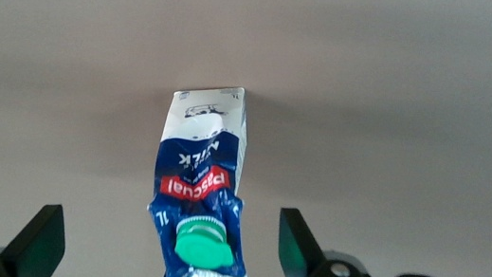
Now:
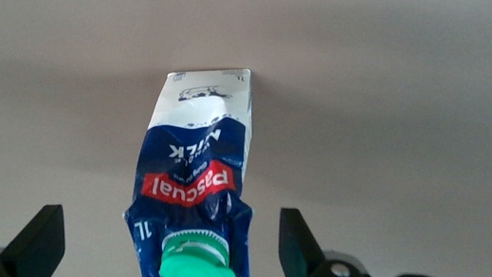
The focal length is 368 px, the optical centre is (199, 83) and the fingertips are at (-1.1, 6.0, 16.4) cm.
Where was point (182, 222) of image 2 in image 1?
[191, 212]
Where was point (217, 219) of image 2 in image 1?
[217, 209]
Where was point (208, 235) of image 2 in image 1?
[210, 220]
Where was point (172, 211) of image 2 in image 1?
[183, 204]
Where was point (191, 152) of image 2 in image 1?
[196, 159]
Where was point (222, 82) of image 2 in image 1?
[220, 100]
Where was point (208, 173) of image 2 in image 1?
[209, 175]
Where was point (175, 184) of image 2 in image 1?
[185, 184]
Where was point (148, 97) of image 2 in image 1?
[158, 113]
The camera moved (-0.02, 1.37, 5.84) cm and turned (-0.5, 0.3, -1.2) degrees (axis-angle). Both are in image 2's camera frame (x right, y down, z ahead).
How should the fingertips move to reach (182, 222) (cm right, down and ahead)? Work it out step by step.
Match in image 1: (191, 212)
Lens distortion: small
With the camera's turn undone = (191, 212) rotated by (0.5, -0.3, 1.2) degrees = (186, 208)
Disparity in y = 208 - 222 = -14 px
Pixels from centre = 208 - 83 = 125 px
Depth = (focal length × move down - pixels from centre × move ahead) / disparity = (368 × 1.37 - 125 × 5.84) / (-14) = (504.16 - 730) / (-14) = -225.84 / (-14) = 16.1 cm
Right of the camera = (x - centre x) × depth / focal length = (182 - 199) × 16.1 / 368 = -0.7 cm
Down from the camera = (y - centre y) × depth / focal length = (222 - 83) × 16.1 / 368 = 6.1 cm
From the fingertips = (right, down, depth) - fingertips = (-0.7, 6.1, 16.1) - (-1.1, 6.0, 16.4) = (0.4, 0.1, -0.3) cm
Would closing now pinch that exact spot? yes
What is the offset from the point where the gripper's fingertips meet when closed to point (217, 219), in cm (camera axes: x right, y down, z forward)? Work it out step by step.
Match in image 1: (217, 209)
Lens distortion: small
With the camera's turn undone = (217, 209) rotated by (0.5, -0.3, 1.2) degrees = (212, 206)
Disparity in y = 206 - 219 = -13 px
Pixels from centre = 206 - 83 = 123 px
Depth = (focal length × move down - pixels from centre × move ahead) / disparity = (368 × 1.37 - 123 × 5.84) / (-13) = (504.16 - 718.32) / (-13) = -214.16 / (-13) = 16.5 cm
Right of the camera = (x - centre x) × depth / focal length = (217 - 199) × 16.5 / 368 = 0.8 cm
Down from the camera = (y - centre y) × depth / focal length = (219 - 83) × 16.5 / 368 = 6.1 cm
From the fingertips = (right, down, depth) - fingertips = (0.8, 6.1, 16.5) - (-1.1, 6.0, 16.4) = (1.9, 0.1, 0.1) cm
Would closing now pinch that exact spot? yes
